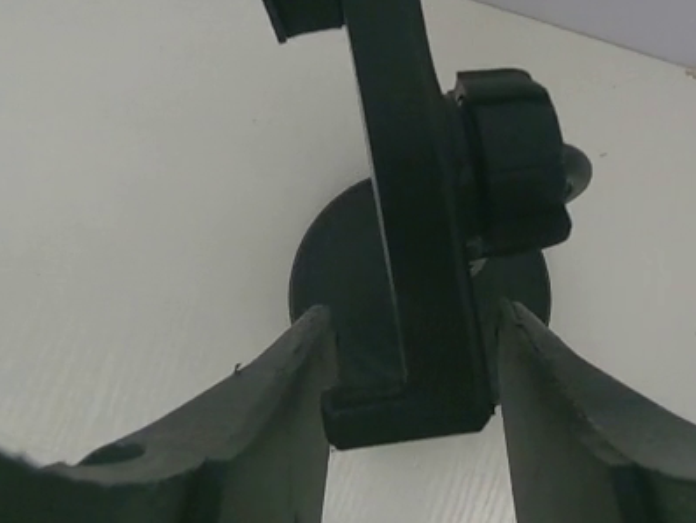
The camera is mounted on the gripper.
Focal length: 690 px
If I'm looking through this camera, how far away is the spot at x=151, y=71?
32.4 cm
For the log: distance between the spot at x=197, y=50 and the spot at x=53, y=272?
11.9 cm
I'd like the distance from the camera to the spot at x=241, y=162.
31.4 cm
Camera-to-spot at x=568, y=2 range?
28.9 cm
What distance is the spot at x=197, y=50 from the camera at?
32.3 cm
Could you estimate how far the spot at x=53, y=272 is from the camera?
31.3 cm
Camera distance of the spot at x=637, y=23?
28.5 cm
